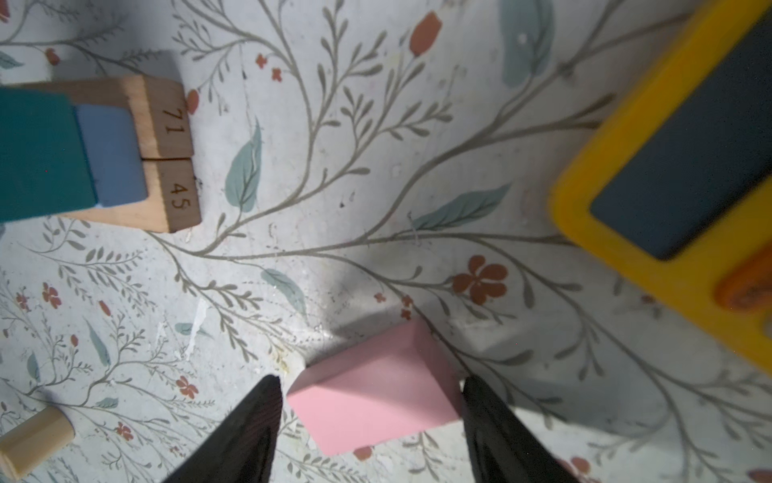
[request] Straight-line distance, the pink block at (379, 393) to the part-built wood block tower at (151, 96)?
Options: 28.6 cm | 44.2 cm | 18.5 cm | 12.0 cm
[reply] 12.0 cm
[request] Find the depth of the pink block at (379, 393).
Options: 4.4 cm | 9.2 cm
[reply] 9.2 cm
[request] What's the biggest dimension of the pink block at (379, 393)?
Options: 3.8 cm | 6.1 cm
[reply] 6.1 cm
